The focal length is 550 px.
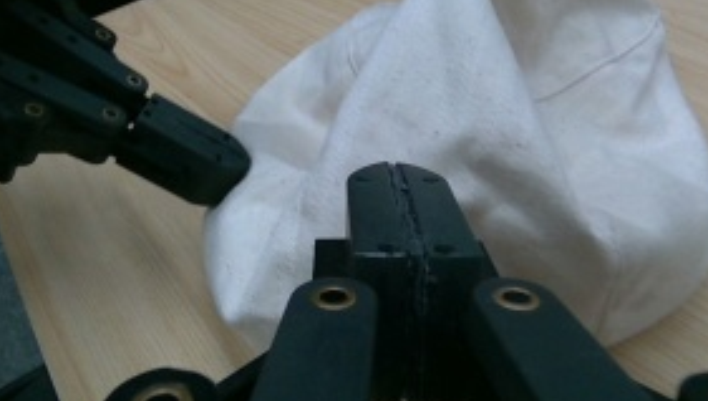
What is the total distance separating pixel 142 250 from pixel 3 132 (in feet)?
0.30

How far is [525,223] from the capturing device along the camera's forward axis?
0.13m

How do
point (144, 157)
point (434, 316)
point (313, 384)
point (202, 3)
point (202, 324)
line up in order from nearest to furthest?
point (313, 384)
point (434, 316)
point (144, 157)
point (202, 324)
point (202, 3)

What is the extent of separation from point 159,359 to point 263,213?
6.8 cm

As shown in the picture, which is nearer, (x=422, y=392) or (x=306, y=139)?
(x=422, y=392)

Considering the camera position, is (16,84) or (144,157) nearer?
(16,84)

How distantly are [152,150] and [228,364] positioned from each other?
7.7 centimetres

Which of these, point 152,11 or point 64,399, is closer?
point 64,399

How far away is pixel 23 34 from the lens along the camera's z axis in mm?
166

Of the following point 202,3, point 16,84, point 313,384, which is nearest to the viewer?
point 313,384

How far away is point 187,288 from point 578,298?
14.3cm

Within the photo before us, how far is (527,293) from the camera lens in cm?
7.3

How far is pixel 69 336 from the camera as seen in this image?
20.7 cm

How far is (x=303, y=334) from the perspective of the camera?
0.06m

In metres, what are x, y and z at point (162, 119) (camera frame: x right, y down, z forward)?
(-0.062, -0.026, 0.176)

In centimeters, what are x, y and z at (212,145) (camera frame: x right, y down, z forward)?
(-4.8, -1.9, 18.5)

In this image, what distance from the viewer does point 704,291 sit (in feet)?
0.61

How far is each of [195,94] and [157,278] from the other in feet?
0.44

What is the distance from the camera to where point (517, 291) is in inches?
2.88

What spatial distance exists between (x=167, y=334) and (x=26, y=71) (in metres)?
0.10

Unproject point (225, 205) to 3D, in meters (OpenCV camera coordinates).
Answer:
(-0.043, 0.002, 0.185)

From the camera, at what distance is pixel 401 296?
0.08 meters

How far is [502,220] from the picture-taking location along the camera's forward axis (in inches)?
5.23
